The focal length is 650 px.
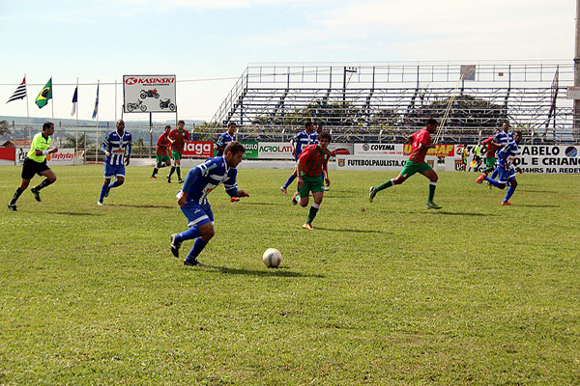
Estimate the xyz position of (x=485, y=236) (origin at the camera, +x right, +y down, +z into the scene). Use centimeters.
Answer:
(341, 77, 1126)

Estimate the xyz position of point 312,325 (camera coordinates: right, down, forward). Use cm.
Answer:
(20, 119, 577)

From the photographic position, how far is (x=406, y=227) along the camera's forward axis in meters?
12.4

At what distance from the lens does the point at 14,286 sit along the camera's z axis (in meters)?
7.19

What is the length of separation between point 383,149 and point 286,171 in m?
8.25

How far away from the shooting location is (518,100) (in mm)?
50594

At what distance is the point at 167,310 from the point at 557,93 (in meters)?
49.8

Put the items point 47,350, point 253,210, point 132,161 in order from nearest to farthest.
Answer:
point 47,350 → point 253,210 → point 132,161

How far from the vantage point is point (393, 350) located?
16.9 ft

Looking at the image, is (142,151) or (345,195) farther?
(142,151)

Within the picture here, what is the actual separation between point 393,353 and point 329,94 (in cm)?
4981

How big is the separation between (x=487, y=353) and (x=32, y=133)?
45947 mm

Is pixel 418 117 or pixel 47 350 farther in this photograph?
pixel 418 117

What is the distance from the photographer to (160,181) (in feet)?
82.0

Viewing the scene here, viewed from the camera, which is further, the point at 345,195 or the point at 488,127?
the point at 488,127

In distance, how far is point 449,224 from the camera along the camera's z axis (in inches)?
509

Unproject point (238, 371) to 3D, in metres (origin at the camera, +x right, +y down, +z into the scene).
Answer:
(-0.38, 1.30, 4.70)

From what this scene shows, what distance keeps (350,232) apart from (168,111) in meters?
41.3

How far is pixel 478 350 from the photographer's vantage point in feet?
17.0

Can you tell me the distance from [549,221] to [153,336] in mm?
10392

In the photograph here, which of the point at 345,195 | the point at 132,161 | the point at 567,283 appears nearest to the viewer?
the point at 567,283

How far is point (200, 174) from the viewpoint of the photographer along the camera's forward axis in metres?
8.21

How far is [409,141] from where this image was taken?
1580cm
